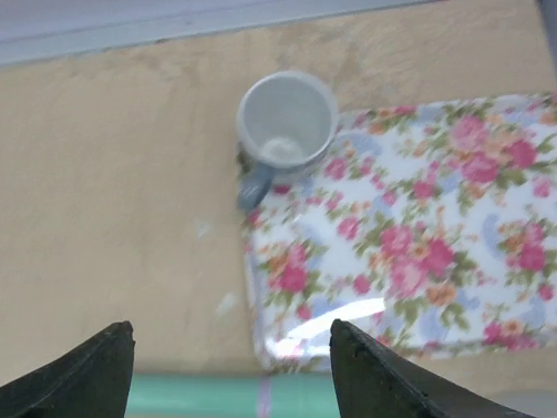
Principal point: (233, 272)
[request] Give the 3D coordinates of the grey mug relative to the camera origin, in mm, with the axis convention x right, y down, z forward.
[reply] (37, -106, 337)
